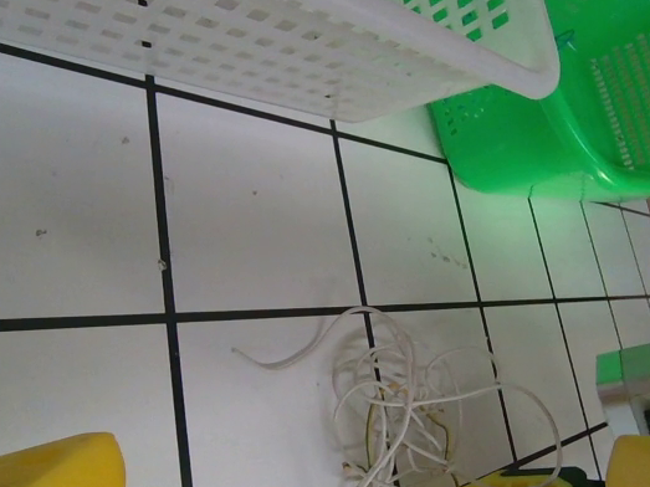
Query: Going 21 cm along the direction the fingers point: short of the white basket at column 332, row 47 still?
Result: no
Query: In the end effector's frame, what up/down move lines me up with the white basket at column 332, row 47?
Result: up: 6.9 cm
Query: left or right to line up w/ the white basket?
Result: left
